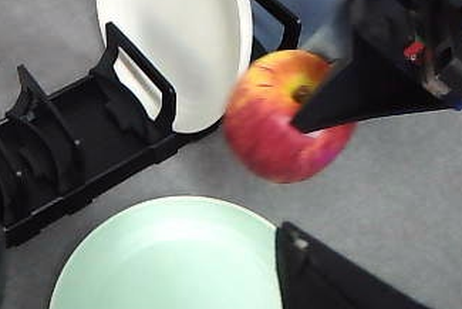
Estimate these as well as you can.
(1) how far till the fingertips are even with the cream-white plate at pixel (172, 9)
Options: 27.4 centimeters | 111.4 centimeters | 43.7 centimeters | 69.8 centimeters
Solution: 43.7 centimeters
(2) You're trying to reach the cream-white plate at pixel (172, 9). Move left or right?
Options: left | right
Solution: right
